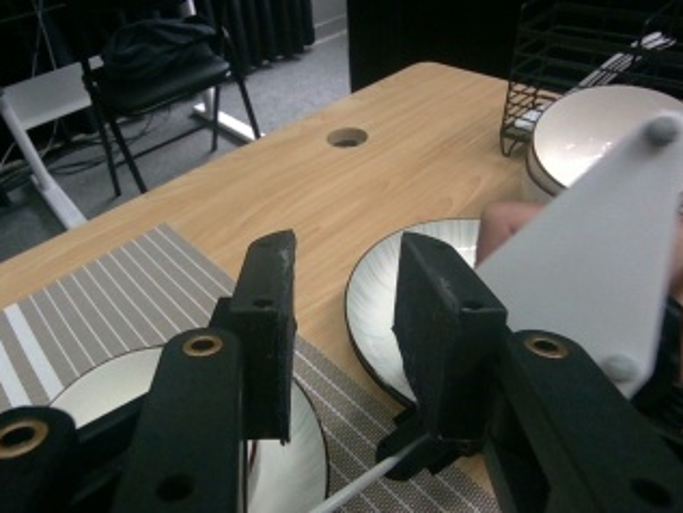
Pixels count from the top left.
Q: Which is farther out, pixel (421, 169) or pixel (395, 384)?
A: Pixel (421, 169).
Q: What's the depth to pixel (479, 373)?
A: Around 3.1 inches.
Q: how far away is pixel (492, 320) from the camera in this shot
A: Around 3.0 inches.
Q: need distance pixel (479, 373) to pixel (395, 384)
A: Around 8.0 inches.
